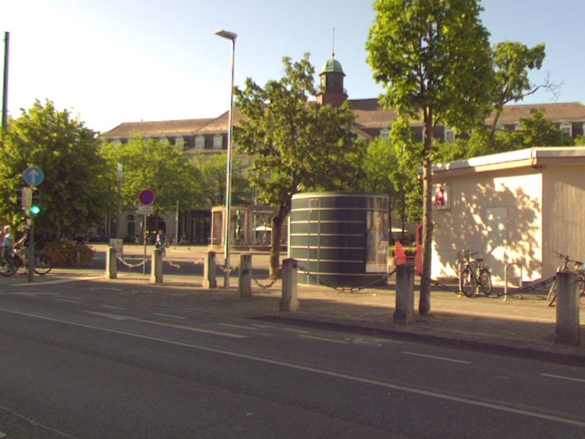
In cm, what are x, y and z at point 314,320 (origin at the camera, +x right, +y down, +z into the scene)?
(44, 187, 1214)

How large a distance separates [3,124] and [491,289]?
25.0m

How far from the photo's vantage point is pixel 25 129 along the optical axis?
2988 cm

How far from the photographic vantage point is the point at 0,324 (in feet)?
35.6

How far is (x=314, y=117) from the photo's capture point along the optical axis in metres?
21.5

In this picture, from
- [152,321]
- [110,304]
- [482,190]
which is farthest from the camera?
[482,190]

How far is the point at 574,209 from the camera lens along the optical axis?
17.9 meters

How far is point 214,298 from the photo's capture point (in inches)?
670

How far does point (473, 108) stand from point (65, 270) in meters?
23.2

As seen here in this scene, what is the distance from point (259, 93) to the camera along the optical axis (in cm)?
2282

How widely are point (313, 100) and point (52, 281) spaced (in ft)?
38.1

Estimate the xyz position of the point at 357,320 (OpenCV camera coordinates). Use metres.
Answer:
(1.25, 1.87, 12.23)

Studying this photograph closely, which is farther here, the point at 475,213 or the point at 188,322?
the point at 475,213

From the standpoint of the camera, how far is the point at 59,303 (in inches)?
646

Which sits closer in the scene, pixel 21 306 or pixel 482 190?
pixel 21 306

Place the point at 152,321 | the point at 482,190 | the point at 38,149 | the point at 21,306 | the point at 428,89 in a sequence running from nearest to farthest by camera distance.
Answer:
1. the point at 428,89
2. the point at 152,321
3. the point at 21,306
4. the point at 482,190
5. the point at 38,149

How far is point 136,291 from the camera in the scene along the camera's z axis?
1913cm

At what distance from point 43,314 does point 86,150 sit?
58.4 feet

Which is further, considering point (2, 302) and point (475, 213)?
point (475, 213)

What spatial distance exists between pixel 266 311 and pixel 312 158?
376 inches

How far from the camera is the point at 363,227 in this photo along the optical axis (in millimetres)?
18175

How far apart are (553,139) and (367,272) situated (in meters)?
14.9

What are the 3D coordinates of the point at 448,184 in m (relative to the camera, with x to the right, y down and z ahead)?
(5.49, -1.17, 22.10)
